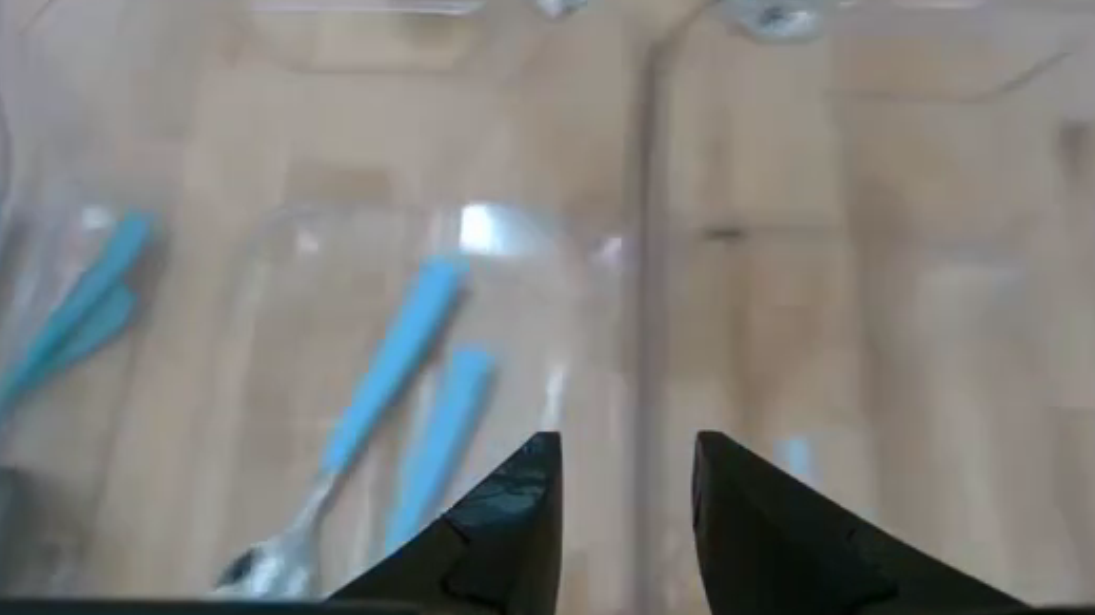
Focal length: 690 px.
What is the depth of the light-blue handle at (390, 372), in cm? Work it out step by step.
Physical span ≈ 9.3 cm
Endpoints: (334, 474), (453, 259)
Apparent span = sqrt((453 - 334)^2 + (474 - 259)^2) = 246 px
Distance = focal length * physical span / apparent span = 690 * 9.3 / 246 = 26.1 cm
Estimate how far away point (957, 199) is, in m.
0.277
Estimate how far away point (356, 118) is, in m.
0.293
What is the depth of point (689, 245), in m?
0.272
